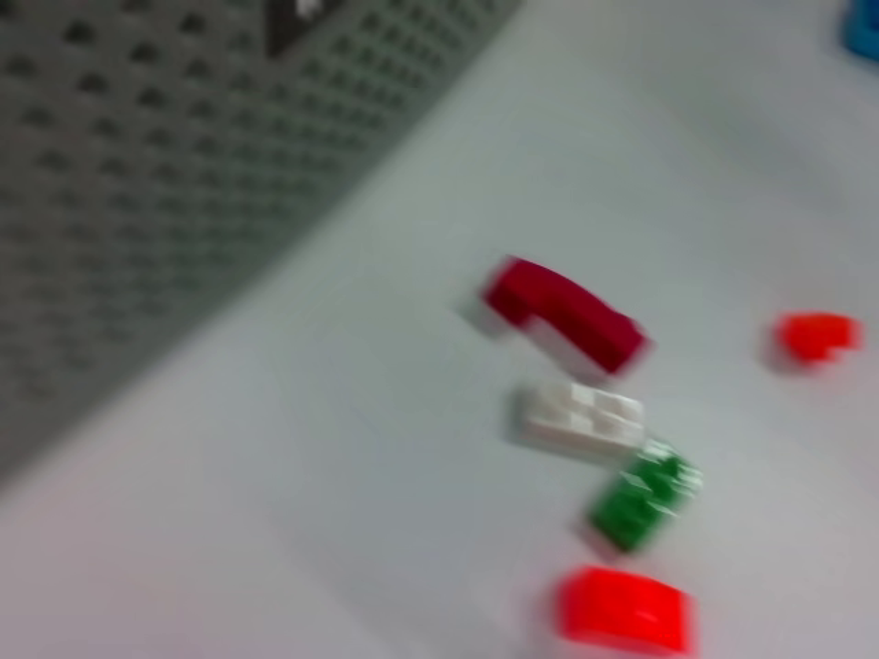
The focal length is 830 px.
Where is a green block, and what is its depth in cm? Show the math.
Position in the image: (642, 497)
Edge pixels: (606, 540), (680, 455)
Size in pixels = sqrt((680 - 606)^2 + (540 - 455)^2) = 113 px
Real size: about 3.3 cm
Depth = focal length * real size / size in pixels = 830 * 3.3 / 113 = 24.2 cm
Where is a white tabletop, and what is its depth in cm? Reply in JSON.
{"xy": [275, 521], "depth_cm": 21.9}
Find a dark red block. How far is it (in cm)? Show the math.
Position in the image: (566, 317)
Edge pixels: (495, 279), (638, 351)
Size in pixels = sqrt((638 - 495)^2 + (351 - 279)^2) = 160 px
Real size: about 4.7 cm
Depth = focal length * real size / size in pixels = 830 * 4.7 / 160 = 24.4 cm
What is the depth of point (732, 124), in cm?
31.9
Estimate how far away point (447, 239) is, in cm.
26.9
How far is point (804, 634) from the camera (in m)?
0.235
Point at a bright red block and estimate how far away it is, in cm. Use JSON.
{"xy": [626, 610], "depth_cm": 21.0}
